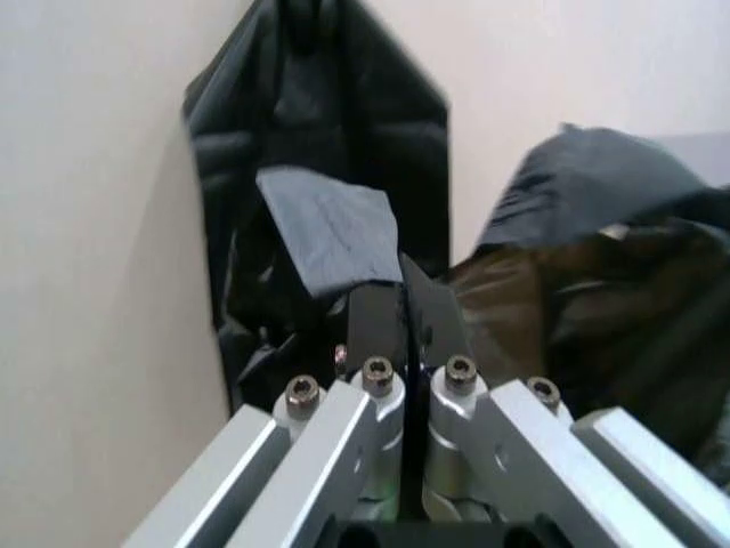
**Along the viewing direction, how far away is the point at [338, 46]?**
37.0 cm.

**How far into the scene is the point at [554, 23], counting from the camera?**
55.9 cm.

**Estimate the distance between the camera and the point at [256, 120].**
34.1 cm.

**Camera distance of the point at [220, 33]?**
35.2 cm.

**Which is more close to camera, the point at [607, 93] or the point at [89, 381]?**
The point at [89, 381].

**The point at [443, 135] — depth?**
38.6 cm.

